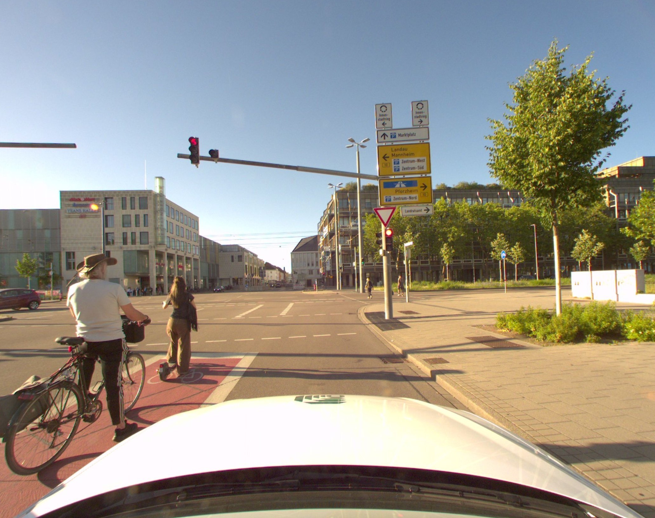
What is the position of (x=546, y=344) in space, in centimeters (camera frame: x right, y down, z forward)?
(430, 168, 612)

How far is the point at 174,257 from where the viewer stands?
70.6m

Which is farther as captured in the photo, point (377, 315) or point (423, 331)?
point (377, 315)

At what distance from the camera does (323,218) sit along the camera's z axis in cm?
7793

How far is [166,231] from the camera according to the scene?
6723 centimetres

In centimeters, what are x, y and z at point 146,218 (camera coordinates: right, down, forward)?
(-3637, -799, 6079)

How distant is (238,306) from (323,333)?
36.7 feet

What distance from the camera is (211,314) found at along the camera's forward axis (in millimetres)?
13936

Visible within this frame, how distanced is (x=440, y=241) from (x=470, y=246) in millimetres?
5487

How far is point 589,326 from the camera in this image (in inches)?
256

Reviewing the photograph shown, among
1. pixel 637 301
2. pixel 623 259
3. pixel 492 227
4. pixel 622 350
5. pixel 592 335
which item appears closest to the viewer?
pixel 622 350

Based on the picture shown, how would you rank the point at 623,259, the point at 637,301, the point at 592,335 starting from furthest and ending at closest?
the point at 623,259, the point at 637,301, the point at 592,335

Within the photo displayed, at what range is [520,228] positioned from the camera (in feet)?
234

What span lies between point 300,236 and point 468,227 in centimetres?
3929

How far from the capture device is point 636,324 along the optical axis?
20.0 feet

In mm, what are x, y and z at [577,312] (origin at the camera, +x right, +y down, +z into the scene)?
(5466, 1176, 6890)

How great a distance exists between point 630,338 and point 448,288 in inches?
969

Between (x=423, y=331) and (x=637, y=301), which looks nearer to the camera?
(x=423, y=331)

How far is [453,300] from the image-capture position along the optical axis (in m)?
18.1

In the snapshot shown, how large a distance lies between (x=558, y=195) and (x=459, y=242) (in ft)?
173

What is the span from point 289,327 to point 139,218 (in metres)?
63.5

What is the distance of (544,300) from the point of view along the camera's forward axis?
51.6 feet

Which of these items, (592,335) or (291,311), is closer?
(592,335)
